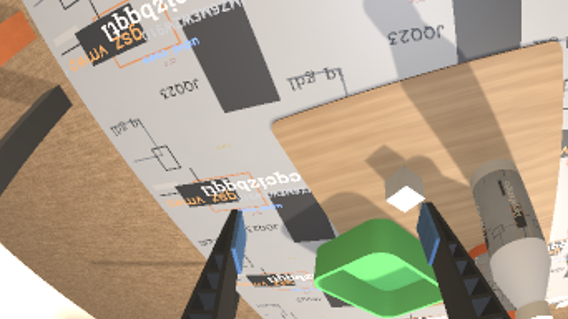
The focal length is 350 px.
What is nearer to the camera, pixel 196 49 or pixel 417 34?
pixel 417 34

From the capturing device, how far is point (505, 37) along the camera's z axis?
0.23 metres

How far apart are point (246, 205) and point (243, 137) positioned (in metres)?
0.10

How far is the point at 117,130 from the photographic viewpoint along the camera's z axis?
361 millimetres

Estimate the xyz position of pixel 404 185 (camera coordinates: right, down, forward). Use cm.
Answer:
(11.2, 2.4, 31.6)

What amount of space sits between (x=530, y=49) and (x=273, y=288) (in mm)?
497

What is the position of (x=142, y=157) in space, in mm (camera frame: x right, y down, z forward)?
(-163, -4, 384)

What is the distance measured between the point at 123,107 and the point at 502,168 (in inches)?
15.09

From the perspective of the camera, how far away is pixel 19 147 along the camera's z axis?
4.125 feet

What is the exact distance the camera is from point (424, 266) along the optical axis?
15.23 inches

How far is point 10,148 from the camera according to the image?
3.983ft

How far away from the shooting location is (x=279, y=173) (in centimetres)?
36.9

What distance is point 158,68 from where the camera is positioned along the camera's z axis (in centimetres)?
30.1

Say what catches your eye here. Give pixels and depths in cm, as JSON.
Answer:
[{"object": "block", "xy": [404, 188], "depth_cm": 31.5}, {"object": "bottle", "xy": [514, 240], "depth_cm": 24.1}, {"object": "tray", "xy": [377, 274], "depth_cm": 47.4}]

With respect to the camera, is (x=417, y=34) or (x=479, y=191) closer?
(x=417, y=34)

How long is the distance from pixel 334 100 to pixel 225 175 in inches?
6.03

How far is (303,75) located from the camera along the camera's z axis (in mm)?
287
